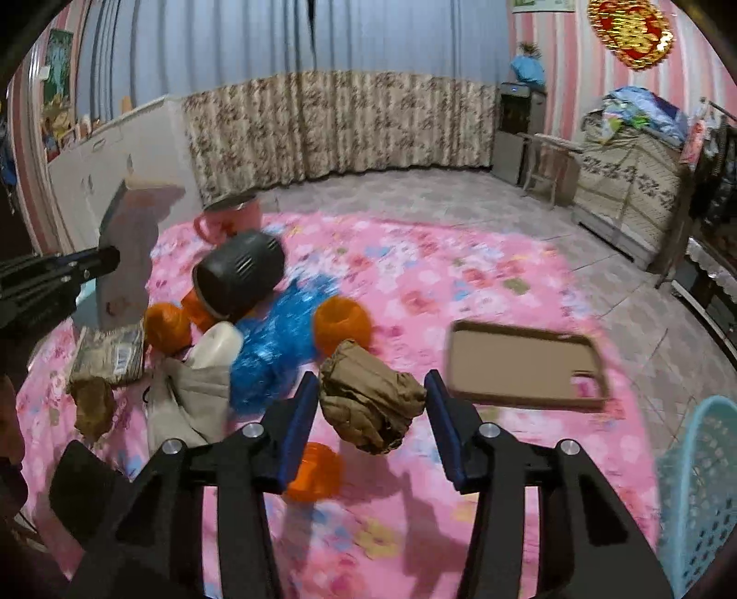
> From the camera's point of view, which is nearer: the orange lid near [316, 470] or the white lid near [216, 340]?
orange lid
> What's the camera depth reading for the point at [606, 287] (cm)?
105.5
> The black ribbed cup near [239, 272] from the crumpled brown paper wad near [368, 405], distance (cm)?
16.7
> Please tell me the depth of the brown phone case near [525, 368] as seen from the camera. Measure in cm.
19.8
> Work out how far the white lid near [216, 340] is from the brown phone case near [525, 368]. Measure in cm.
23.4
